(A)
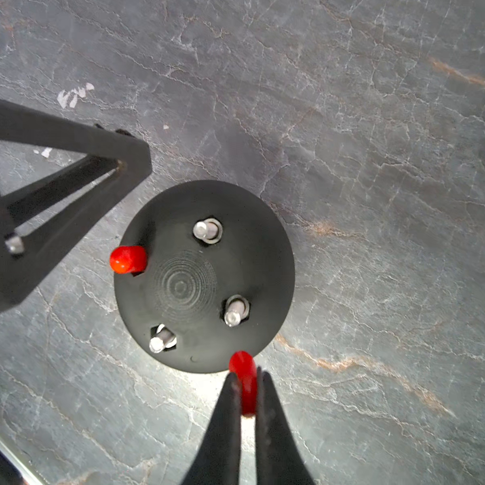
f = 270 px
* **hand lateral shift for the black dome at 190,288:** 2.7 cm to the left.
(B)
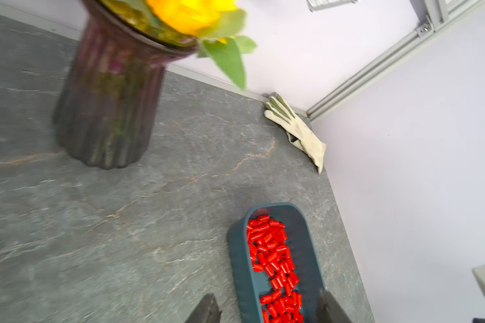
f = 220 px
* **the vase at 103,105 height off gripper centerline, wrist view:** 5.7 cm up.
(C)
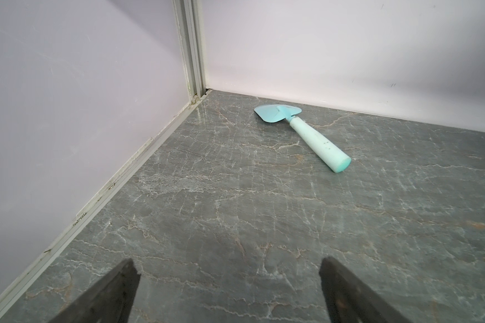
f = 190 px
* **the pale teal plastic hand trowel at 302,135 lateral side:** Right.
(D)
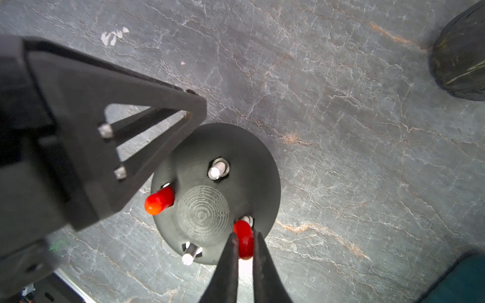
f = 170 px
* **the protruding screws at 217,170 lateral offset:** 1.9 cm to the left.
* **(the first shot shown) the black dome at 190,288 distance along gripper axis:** 4.5 cm.
